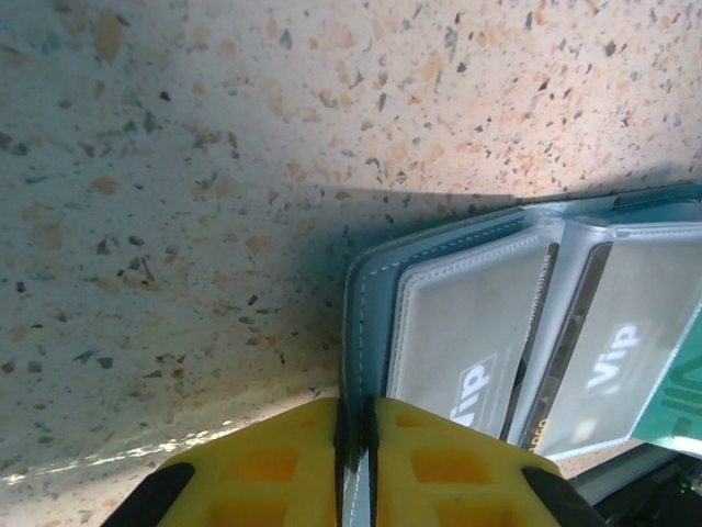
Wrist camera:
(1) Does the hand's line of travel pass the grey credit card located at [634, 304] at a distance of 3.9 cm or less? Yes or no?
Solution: no
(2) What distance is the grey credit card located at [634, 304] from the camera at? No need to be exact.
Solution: approximately 13 cm
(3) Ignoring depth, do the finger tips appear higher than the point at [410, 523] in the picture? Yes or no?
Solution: yes
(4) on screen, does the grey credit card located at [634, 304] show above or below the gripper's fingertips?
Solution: above
